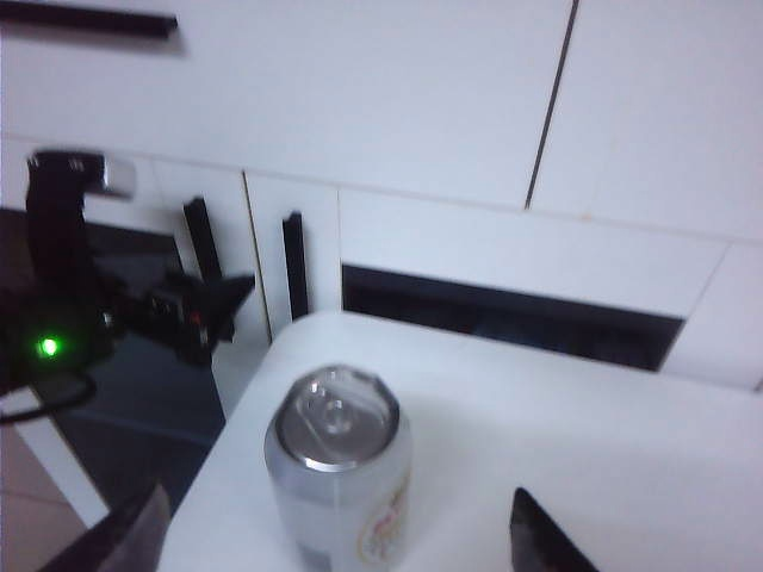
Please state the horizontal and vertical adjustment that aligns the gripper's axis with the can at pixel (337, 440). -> left 0.5 in, down 3.4 in
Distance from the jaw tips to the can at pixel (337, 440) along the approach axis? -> roughly 3.6 in
